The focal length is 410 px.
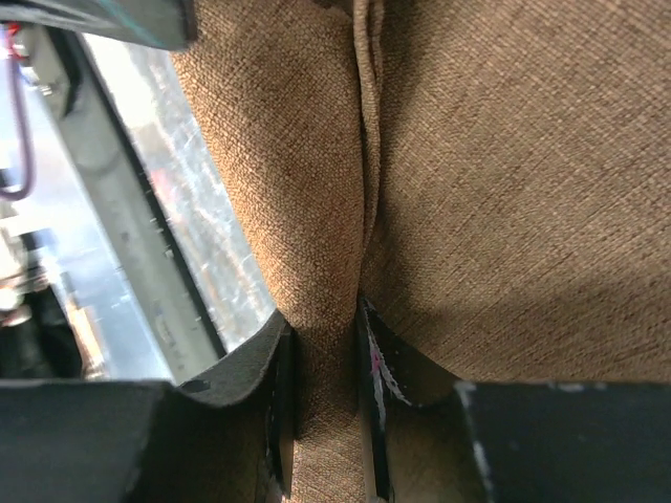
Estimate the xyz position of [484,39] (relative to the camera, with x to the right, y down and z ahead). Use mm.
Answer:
(34, -48, 91)

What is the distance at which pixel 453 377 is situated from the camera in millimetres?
79

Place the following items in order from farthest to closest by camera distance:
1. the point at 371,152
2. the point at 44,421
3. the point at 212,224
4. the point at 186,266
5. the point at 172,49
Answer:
the point at 186,266 → the point at 212,224 → the point at 371,152 → the point at 172,49 → the point at 44,421

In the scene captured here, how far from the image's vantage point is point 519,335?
0.358 feet

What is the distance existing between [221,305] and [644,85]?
0.715ft

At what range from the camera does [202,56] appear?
0.319 ft

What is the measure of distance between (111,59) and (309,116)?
19.5 centimetres

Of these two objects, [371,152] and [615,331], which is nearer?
[615,331]

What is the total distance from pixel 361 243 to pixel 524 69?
60 mm

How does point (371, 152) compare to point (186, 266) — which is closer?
point (371, 152)

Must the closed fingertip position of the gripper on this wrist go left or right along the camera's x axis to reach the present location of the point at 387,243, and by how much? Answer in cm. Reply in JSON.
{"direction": "right", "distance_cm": 1.9}

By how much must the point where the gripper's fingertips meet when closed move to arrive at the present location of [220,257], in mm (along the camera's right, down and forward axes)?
(-59, -18, 73)

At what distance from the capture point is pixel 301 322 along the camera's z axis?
4.53 inches

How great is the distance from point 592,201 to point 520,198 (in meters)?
0.015

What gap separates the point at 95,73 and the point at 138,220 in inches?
3.83

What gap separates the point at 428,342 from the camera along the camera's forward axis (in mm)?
130

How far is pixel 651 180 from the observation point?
79mm

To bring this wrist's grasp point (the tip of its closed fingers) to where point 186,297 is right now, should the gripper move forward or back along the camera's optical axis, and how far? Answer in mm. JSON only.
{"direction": "forward", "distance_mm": 131}

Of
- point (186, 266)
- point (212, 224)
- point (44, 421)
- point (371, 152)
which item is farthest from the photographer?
point (186, 266)

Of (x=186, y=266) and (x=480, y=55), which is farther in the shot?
(x=186, y=266)

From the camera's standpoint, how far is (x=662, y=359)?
0.088 m

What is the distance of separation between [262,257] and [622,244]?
0.086m

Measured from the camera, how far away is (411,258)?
12.4cm

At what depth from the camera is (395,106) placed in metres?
0.110

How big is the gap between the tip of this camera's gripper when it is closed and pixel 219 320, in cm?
12.7

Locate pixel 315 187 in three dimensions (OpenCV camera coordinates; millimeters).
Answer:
(-5, -17, 106)

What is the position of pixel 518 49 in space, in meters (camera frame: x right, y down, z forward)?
(0.040, -0.043, 0.087)
